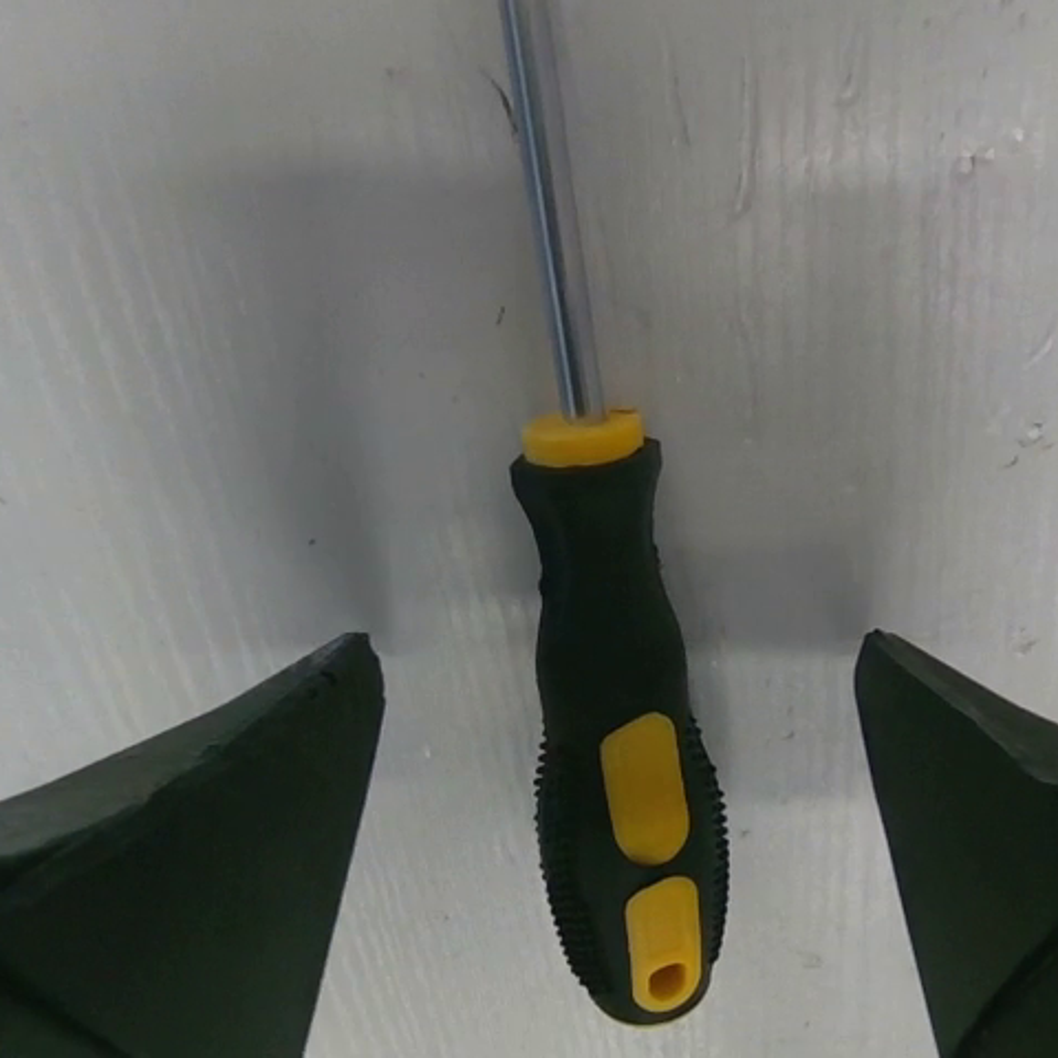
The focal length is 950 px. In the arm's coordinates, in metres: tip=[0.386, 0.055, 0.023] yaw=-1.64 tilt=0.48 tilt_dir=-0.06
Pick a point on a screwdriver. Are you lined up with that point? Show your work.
Screwdriver: pixel (646, 796)
Spot straight below the gripper: (621, 651)
Offset right in the picture ≈ 0.004 m
Offset up in the picture ≈ -0.014 m
Picture right, in the arm's axes = (cos(yaw), sin(yaw)) = (cos(-1.64), sin(-1.64)) = (-0.069, -0.998)
Picture up, in the arm's axes = (-sin(yaw), cos(yaw)) = (0.998, -0.069)
Move = offset right · picture right + offset up · picture up = 0.004 · (-0.069, -0.998) + (-0.014) · (0.998, -0.069) = (-0.014, -0.003) m
Target = tip + move = (0.386, 0.055) + (-0.014, -0.003) = (0.372, 0.052) m
Distance to move = √((-0.014)² + (-0.003)²) = 0.014 m
Lined up (within 0.02 m)? 0.014 < 0.02, so yes
